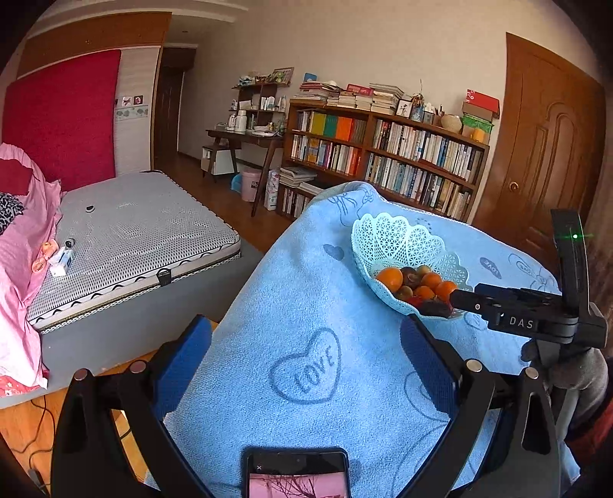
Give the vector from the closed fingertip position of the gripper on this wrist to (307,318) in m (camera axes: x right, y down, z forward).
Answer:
(0.003, 0.029, 0.086)

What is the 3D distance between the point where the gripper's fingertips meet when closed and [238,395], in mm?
89

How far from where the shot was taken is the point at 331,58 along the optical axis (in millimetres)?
1587

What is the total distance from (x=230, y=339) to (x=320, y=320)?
0.085 metres

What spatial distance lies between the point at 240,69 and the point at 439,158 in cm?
287.2

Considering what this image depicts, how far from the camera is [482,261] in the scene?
46.2cm

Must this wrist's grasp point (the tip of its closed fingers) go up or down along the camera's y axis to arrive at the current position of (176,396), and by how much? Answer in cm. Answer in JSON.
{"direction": "down", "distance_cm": 2.4}

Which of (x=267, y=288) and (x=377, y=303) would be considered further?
(x=377, y=303)

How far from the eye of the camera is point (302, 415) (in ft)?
0.495

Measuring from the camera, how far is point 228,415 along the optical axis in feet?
0.445

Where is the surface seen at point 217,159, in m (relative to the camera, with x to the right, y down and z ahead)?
(-1.141, -1.207, 2.782)

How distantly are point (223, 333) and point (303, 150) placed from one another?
6.644ft

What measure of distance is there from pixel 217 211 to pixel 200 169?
172.0 centimetres

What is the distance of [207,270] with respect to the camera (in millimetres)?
980

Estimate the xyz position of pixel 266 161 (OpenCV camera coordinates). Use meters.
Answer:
(-0.340, -0.815, 2.009)

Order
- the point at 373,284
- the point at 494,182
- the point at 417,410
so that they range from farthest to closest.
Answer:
the point at 494,182 → the point at 373,284 → the point at 417,410

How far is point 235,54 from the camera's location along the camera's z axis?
2452 mm

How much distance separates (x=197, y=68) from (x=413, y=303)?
5287mm

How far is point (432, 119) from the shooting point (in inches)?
46.07

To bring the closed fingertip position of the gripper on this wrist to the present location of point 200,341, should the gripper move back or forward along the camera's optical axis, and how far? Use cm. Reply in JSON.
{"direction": "back", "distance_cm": 3.2}

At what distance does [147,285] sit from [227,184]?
2428 mm

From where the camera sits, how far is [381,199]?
1.931 feet

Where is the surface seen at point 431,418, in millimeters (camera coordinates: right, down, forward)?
(127, 168, 165)

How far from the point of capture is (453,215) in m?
1.277

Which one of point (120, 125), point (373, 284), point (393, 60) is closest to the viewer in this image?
point (373, 284)

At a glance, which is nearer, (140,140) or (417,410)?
(417,410)
